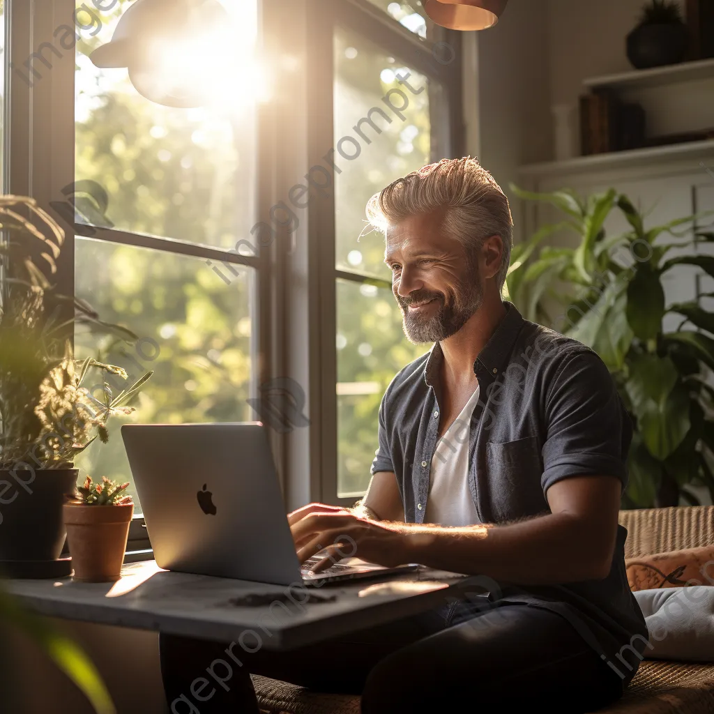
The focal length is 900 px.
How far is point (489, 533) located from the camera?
1.36 m

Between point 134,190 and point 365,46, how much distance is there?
113 cm

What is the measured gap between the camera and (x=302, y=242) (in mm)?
2541

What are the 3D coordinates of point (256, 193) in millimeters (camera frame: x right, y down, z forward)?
(-278, -455, 2502)

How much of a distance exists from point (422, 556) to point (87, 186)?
1103mm

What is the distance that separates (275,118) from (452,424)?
116 cm

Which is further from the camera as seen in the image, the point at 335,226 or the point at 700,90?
the point at 700,90

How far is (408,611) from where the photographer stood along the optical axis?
117 centimetres

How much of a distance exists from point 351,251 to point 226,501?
64.2 inches

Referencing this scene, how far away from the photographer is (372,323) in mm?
2938

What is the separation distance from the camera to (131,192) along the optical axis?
206 cm

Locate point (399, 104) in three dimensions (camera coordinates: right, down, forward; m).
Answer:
(0.15, -0.87, 3.12)

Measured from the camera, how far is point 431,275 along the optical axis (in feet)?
6.08

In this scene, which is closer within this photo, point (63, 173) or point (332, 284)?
point (63, 173)

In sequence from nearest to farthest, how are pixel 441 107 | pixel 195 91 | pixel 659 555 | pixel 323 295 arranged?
pixel 195 91 < pixel 659 555 < pixel 323 295 < pixel 441 107

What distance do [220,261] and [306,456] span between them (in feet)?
1.95

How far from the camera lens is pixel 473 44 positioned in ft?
11.3

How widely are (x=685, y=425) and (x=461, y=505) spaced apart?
1387 millimetres

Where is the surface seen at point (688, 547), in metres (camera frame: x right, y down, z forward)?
(0.82, 0.47, 2.22)

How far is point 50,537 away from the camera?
1.38m

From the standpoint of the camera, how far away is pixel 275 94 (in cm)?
252

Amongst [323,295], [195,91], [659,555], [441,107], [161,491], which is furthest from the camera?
[441,107]

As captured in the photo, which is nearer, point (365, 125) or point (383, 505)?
point (383, 505)
